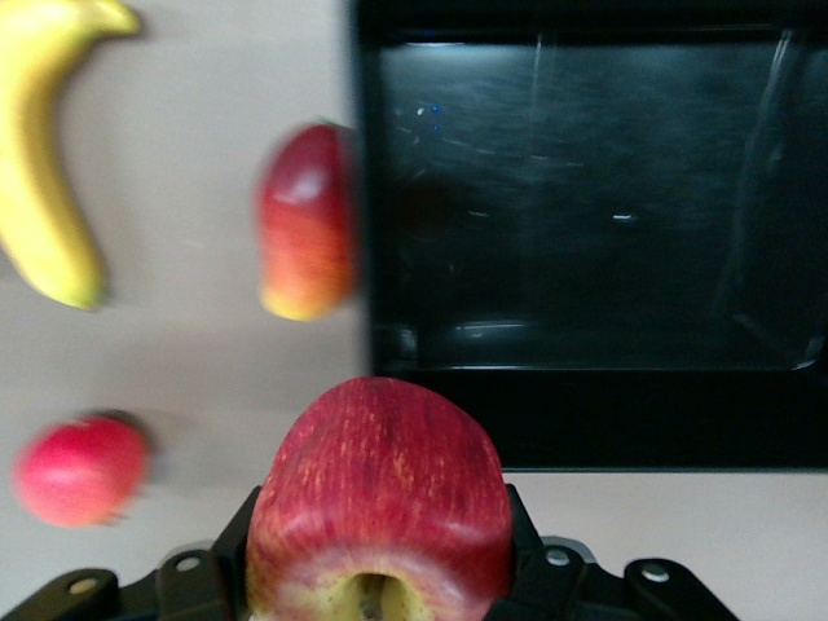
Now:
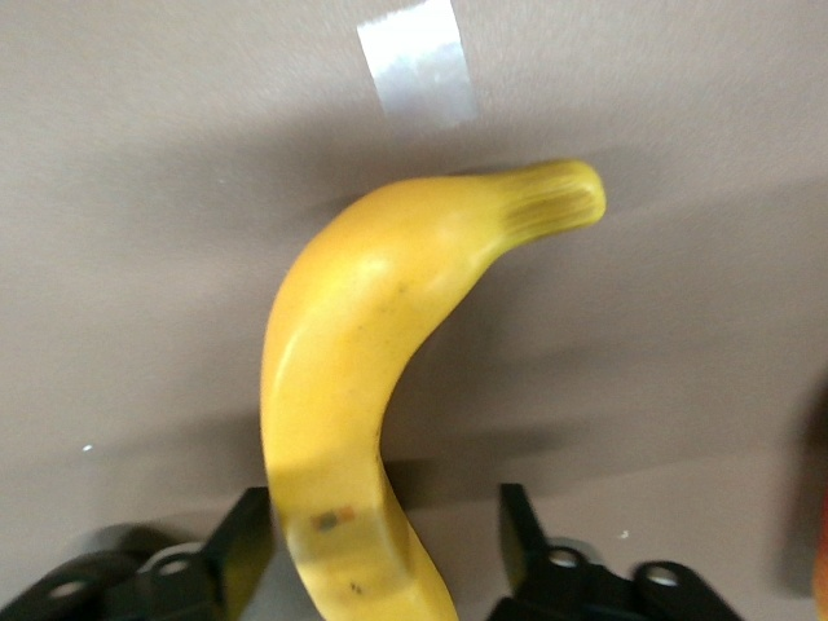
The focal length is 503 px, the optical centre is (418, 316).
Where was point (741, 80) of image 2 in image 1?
out of view
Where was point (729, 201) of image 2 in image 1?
[216, 42]
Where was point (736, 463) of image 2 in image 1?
[247, 203]
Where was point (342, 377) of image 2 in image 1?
out of view
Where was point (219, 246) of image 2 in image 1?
out of view
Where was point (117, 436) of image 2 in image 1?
out of view
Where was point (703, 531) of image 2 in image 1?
[236, 246]
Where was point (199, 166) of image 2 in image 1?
out of view
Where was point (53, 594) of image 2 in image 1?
on the gripper
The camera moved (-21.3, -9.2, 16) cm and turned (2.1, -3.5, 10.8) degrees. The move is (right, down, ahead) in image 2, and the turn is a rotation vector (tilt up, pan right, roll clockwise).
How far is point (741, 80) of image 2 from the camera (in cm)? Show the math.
In image 1: out of view, so can't triangulate
Depth by eye ~ 12.8 cm
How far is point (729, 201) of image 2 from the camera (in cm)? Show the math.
In image 1: (216, 42)
Lens distortion: small
Corrected for the turn = (216, 42) rotated by (-2.1, 3.5, -10.8) degrees = (210, 109)
Parallax in x = 210 - 729 = -519 px
Pixels from centre = 210 - 418 = -208 px
Depth = (focal length * move right - pixels from centre * move ahead) / parallax = (503 * (-21.3) - (-208) * 16) / (-519) = (-10713.9 - (-3328)) / (-519) = -7385.9 / (-519) = 14.2 cm
